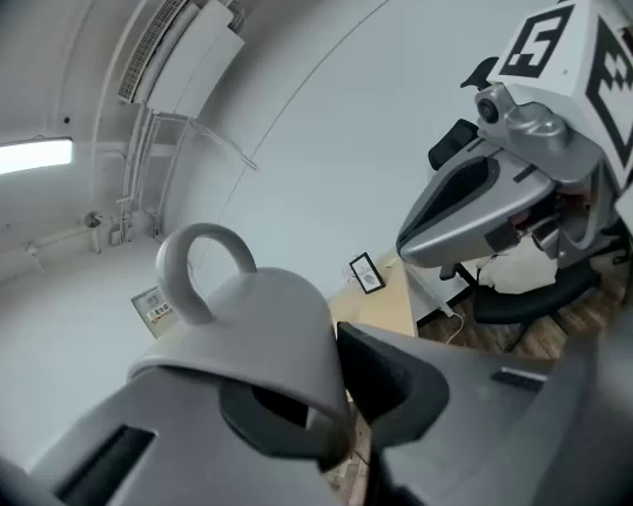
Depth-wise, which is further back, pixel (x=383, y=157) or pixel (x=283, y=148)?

pixel (x=283, y=148)

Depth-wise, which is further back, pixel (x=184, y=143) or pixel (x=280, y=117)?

pixel (x=184, y=143)

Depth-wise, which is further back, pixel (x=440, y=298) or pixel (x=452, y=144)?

pixel (x=440, y=298)

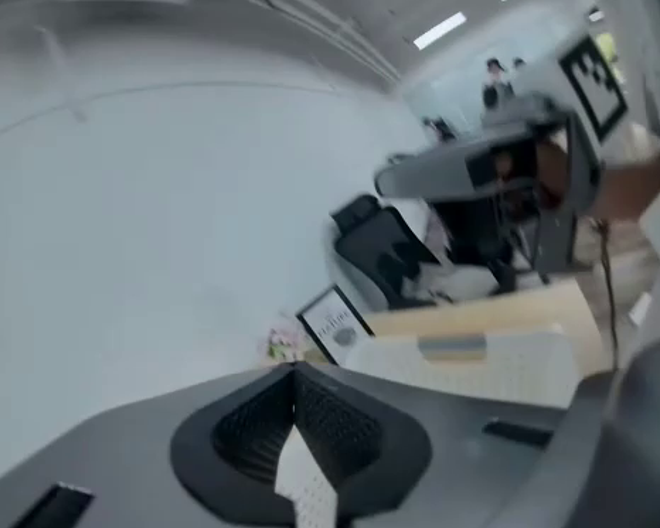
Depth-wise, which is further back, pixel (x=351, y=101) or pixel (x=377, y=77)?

pixel (x=377, y=77)

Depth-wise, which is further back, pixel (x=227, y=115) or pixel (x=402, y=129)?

pixel (x=402, y=129)

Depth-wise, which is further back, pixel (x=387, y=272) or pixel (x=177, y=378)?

pixel (x=387, y=272)

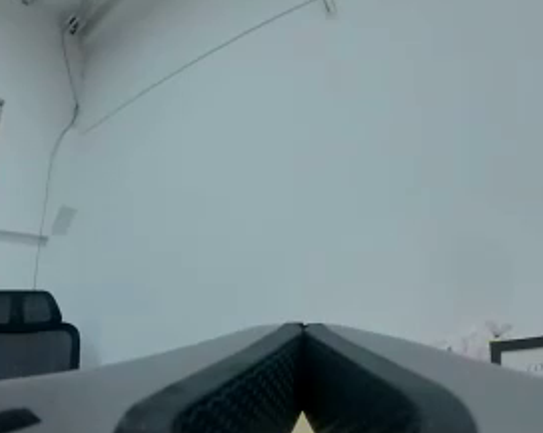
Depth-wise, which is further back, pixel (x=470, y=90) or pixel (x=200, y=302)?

pixel (x=200, y=302)

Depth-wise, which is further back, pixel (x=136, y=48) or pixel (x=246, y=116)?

pixel (x=136, y=48)

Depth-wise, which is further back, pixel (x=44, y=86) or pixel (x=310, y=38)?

pixel (x=44, y=86)

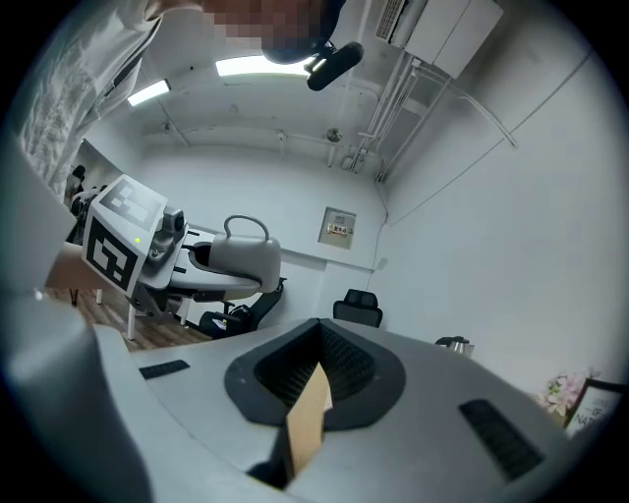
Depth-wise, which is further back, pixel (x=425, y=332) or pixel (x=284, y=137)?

pixel (x=284, y=137)

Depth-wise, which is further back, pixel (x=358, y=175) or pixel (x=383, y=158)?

pixel (x=358, y=175)

